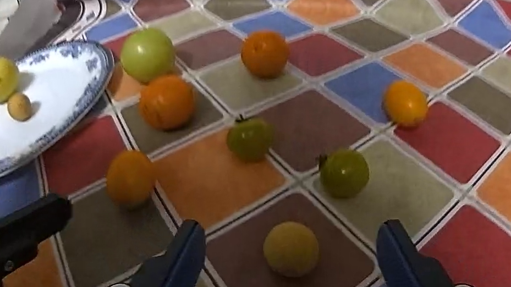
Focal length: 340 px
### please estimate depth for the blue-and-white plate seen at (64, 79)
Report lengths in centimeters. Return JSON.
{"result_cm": 29.5}

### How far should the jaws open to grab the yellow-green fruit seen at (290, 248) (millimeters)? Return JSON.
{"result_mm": 27}

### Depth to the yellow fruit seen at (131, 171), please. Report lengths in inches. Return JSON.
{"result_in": 7.1}

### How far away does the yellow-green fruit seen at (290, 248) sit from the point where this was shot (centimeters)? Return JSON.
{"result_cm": 15.6}

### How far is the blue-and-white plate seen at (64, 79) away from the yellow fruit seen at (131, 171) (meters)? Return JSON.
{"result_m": 0.201}

